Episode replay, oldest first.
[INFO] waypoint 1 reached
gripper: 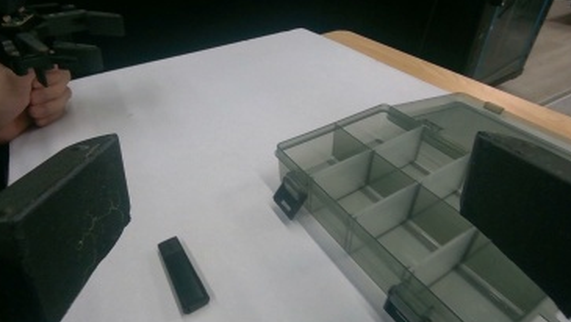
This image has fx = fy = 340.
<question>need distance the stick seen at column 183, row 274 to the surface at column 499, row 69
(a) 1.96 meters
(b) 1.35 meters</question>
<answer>a</answer>
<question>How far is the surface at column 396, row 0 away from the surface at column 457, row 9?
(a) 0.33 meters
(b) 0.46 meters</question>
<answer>a</answer>
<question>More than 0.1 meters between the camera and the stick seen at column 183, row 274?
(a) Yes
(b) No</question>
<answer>a</answer>
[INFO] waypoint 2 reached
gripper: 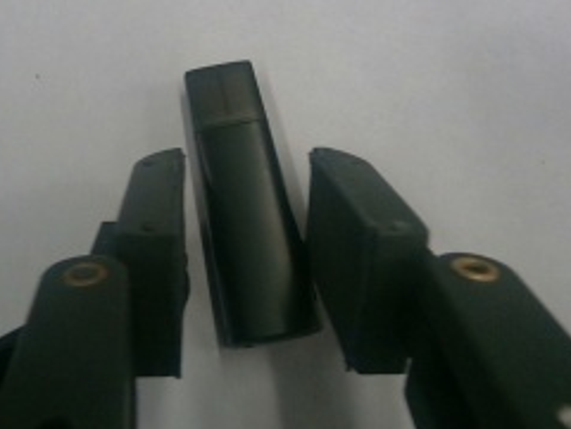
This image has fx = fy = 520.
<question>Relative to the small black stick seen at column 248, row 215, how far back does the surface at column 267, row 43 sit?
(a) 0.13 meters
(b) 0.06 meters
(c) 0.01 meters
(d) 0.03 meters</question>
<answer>d</answer>
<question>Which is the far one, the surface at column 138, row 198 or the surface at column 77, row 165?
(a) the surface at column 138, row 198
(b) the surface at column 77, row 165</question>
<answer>b</answer>
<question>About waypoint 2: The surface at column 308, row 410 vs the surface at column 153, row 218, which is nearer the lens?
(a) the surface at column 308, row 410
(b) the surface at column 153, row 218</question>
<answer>b</answer>
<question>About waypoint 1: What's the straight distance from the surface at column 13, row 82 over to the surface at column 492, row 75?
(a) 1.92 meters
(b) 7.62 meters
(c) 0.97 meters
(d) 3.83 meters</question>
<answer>a</answer>
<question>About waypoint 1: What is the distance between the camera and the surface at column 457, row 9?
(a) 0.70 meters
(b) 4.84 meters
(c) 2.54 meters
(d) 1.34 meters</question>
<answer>d</answer>
